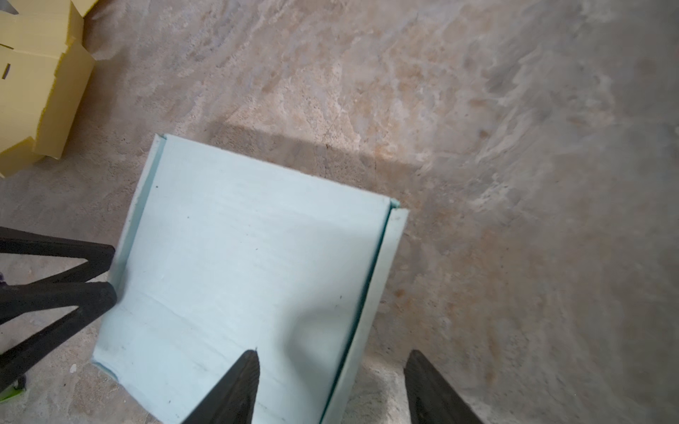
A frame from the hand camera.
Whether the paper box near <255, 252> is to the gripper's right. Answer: no
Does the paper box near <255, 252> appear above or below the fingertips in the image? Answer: above
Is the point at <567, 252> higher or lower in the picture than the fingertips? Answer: higher
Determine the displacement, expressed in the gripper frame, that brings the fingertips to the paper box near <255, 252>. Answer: left 3.4 centimeters, up 2.3 centimeters, forward 4.1 centimeters
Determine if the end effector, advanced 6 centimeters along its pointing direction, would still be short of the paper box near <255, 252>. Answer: no
